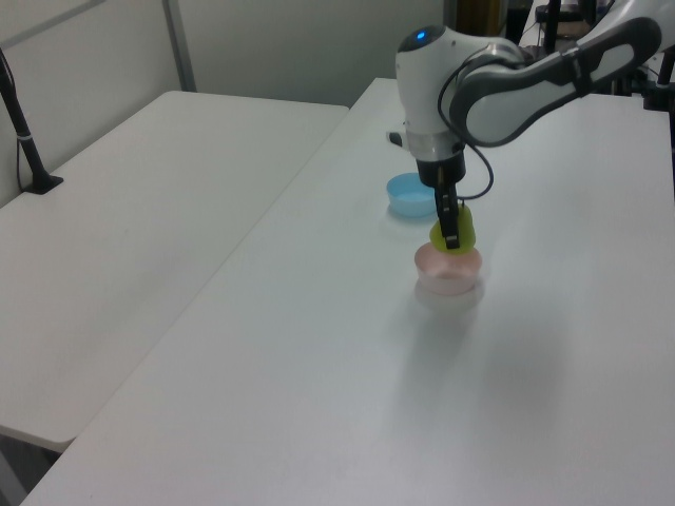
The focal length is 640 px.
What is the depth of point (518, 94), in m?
0.795
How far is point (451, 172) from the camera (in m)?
0.984
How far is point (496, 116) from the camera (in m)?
0.806
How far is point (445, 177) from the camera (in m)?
0.987
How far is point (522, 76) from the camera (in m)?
0.791
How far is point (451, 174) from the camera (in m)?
0.986
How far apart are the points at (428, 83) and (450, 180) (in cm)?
16.8
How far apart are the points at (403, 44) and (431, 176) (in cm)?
20.6
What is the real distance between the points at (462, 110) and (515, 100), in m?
0.066
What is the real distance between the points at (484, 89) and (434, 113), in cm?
12.4
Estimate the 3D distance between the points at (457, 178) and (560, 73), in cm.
25.3
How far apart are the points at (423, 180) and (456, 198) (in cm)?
6.3
